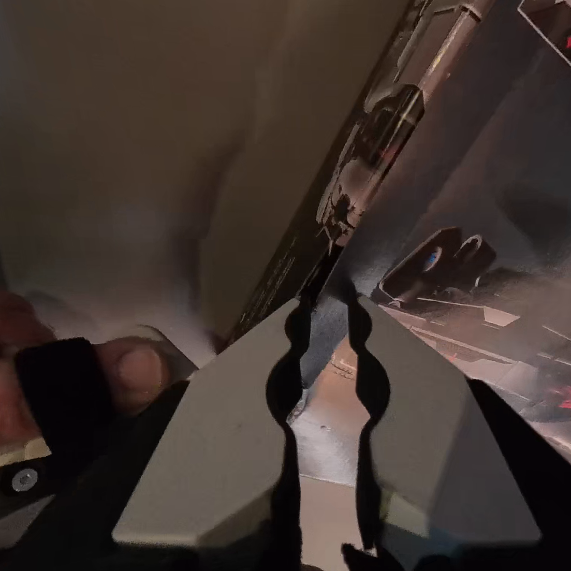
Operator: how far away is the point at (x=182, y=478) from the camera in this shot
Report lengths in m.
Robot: 0.07 metres
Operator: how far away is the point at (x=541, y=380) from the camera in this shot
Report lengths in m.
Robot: 0.18 metres
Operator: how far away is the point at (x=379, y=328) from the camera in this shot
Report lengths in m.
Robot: 0.11 metres
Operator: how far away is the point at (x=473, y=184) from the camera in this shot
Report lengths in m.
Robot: 0.14 metres
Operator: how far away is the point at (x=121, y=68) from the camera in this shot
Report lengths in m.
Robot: 0.18 metres
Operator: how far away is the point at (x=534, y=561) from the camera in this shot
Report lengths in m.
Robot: 0.05 metres
